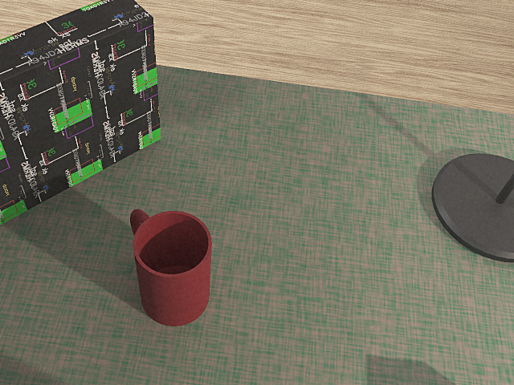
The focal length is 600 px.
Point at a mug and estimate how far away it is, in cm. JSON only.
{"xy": [172, 254], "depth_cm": 62.0}
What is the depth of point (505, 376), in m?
0.600
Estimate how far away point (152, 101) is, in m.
0.688
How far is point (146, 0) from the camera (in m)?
2.331
